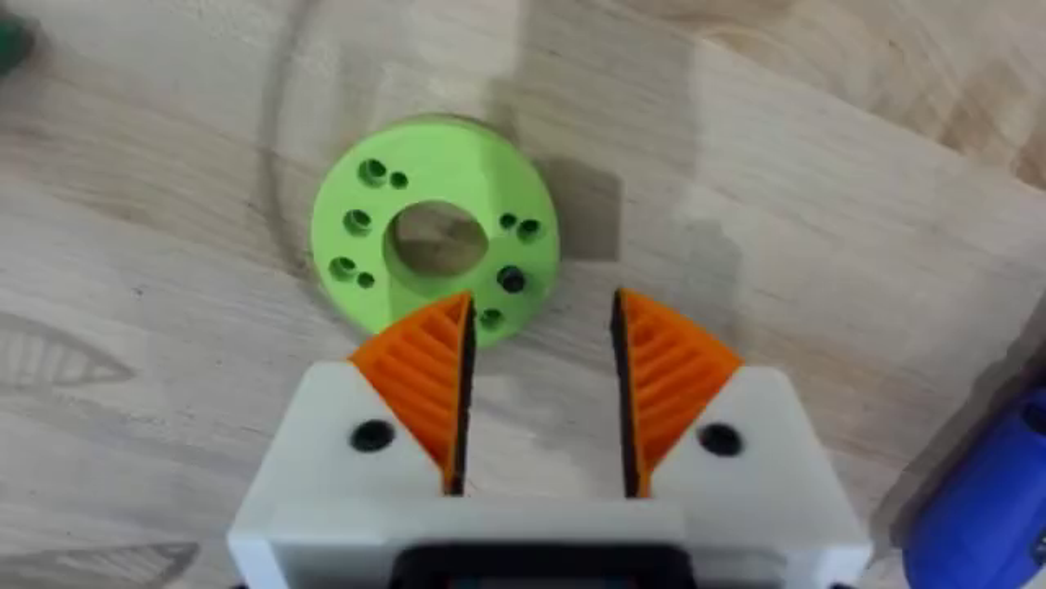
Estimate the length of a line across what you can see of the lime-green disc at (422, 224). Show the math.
Actual span ~ 8.5 cm
Edges: (314, 212), (557, 241)
Span in pixels = sqrt((557 - 314)**2 + (241 - 212)**2) = 245 px
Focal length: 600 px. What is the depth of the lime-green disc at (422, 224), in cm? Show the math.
Depth = focal length * actual span / span in pixels = 600 * 8.5 / 245 = 20.8 cm
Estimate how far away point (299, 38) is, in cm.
20.0
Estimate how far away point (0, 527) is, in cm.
28.9
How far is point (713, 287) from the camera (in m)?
0.25
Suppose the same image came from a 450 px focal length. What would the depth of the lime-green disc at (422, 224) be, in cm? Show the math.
Depth = focal length * actual span / span in pixels = 450 * 8.5 / 245 = 15.6 cm
